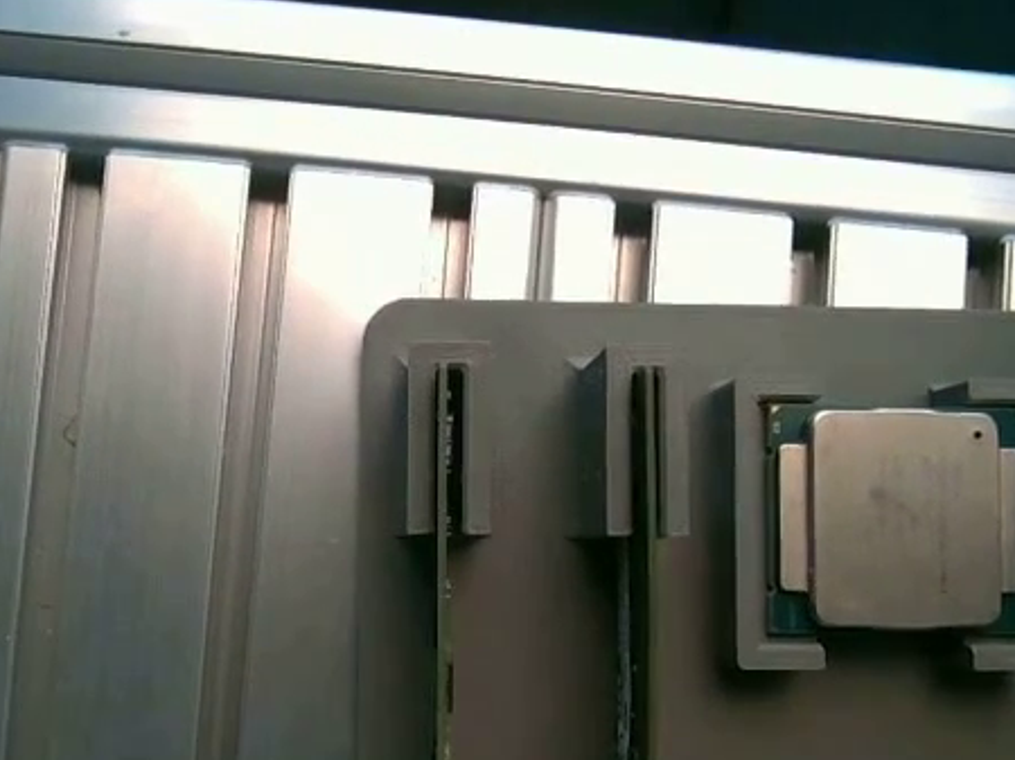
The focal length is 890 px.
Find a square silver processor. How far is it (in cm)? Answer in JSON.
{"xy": [903, 479], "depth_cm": 17.1}
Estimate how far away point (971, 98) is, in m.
0.20
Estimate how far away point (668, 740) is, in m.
0.18
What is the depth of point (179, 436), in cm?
19.0
